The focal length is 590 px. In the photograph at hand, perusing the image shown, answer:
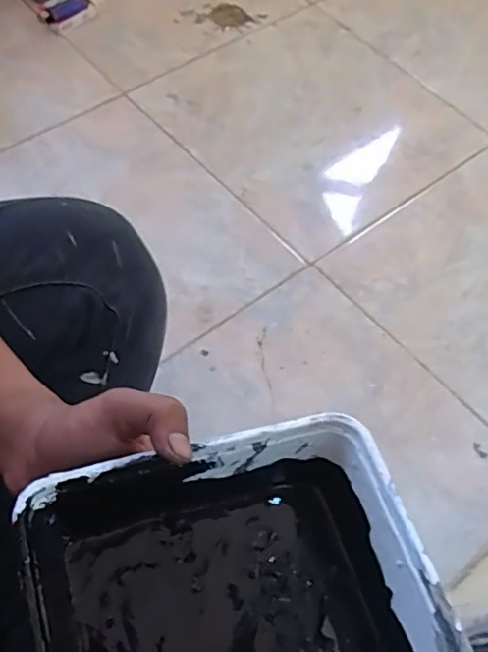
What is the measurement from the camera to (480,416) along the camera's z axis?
0.701 meters

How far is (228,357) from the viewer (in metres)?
0.699

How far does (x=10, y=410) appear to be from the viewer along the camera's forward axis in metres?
0.345

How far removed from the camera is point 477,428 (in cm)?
69.3

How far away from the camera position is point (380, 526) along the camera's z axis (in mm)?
317

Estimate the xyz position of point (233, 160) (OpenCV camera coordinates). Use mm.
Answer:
(-20, -222, 884)

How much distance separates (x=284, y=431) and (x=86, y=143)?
2.179 ft

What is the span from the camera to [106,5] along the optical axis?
101.8 centimetres

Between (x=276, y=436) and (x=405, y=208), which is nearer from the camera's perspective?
(x=276, y=436)

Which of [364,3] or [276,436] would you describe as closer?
[276,436]

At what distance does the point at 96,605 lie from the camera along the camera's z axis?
1.022ft

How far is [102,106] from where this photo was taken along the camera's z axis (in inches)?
35.65

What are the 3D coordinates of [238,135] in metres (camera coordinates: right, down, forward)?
(-0.014, -0.262, 0.910)

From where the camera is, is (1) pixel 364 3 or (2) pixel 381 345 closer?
(2) pixel 381 345

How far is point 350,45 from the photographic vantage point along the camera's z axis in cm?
108.7

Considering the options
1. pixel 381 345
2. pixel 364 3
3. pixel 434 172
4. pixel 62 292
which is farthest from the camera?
pixel 364 3

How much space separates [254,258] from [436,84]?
0.475 meters

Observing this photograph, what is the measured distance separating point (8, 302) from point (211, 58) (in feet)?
2.388

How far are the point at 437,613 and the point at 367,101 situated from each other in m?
0.845

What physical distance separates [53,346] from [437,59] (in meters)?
0.920

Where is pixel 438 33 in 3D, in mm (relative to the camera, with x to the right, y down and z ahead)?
(319, -476, 1148)

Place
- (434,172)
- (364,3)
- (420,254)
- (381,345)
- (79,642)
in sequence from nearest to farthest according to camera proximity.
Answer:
(79,642) < (381,345) < (420,254) < (434,172) < (364,3)

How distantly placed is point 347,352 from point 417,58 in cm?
59.6
